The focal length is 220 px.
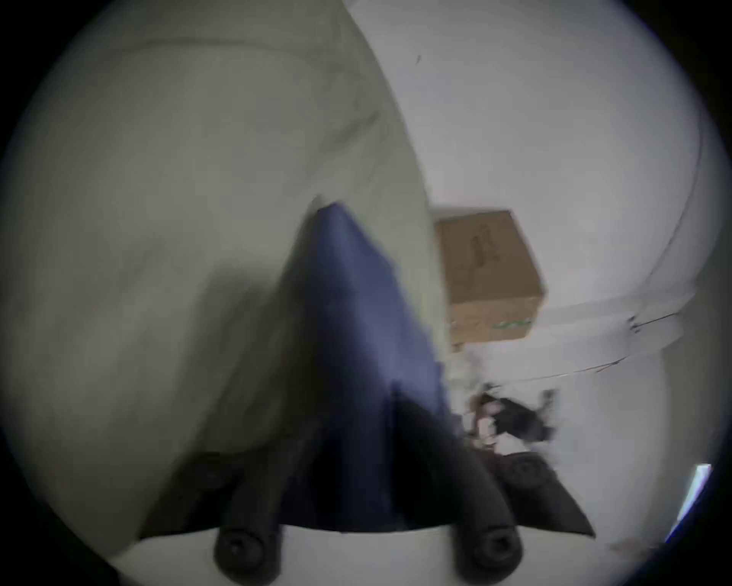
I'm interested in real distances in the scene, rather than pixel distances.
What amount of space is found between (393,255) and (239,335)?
0.643 feet

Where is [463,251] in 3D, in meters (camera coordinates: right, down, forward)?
(0.509, -0.221, 1.054)

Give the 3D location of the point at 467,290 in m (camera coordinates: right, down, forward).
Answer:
(0.465, -0.018, 0.934)

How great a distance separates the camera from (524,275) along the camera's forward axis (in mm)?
842

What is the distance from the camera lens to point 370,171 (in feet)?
0.662

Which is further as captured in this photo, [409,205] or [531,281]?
[531,281]

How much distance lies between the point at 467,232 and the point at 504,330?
61.1 cm

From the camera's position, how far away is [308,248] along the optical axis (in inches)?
4.09

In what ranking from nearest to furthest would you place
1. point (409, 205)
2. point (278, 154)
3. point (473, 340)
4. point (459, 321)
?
point (278, 154), point (409, 205), point (459, 321), point (473, 340)

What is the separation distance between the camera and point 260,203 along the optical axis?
7.5 centimetres

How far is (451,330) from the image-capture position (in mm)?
1176

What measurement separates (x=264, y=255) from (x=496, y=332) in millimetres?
1336

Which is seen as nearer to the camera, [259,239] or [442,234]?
[259,239]

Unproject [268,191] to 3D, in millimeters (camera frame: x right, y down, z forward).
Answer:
(-41, -43, 78)

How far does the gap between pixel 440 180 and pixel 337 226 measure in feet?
3.821

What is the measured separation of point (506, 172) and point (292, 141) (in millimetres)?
1248

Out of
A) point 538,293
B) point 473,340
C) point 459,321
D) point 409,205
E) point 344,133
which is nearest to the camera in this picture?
point 344,133

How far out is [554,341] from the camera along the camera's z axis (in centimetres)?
174.1

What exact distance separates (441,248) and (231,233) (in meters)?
1.167

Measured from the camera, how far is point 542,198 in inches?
36.58

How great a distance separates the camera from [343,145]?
0.488ft

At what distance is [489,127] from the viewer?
2.324 feet

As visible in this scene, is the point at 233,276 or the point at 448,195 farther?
the point at 448,195
